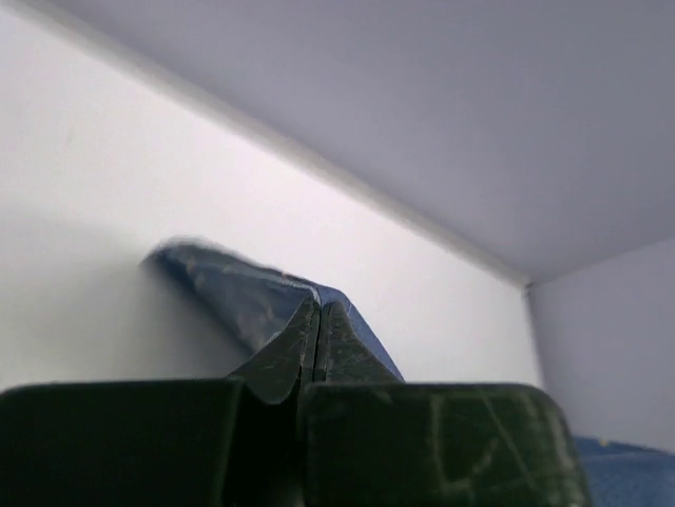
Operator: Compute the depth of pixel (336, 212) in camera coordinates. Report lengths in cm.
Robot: 68.0
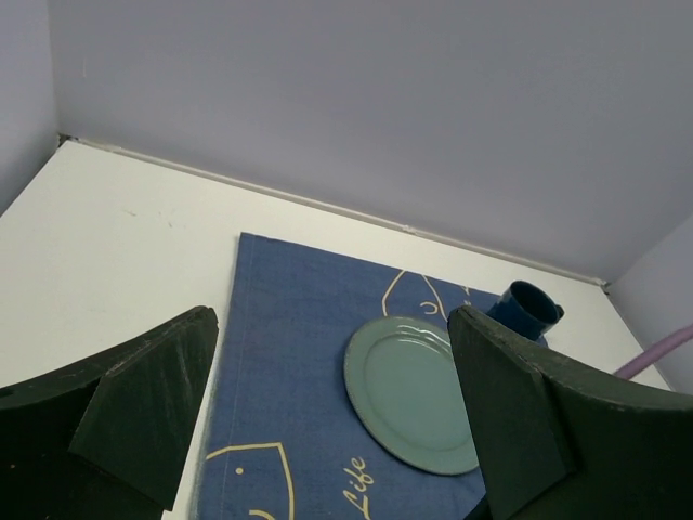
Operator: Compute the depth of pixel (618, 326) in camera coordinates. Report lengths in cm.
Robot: 86.8
